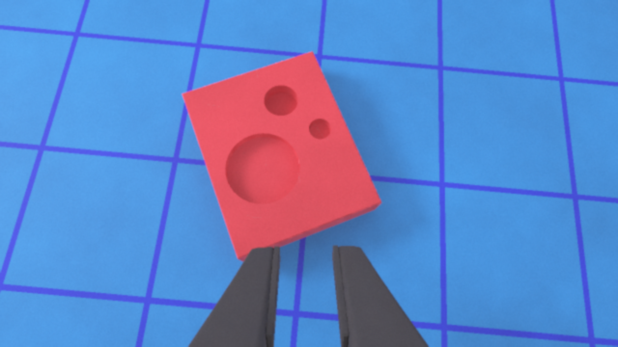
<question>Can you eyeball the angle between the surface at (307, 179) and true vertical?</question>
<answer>90°</answer>
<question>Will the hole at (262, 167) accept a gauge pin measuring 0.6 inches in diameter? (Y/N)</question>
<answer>Y</answer>
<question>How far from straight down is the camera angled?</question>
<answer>17°</answer>
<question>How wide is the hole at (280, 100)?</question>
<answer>0.6 inches</answer>
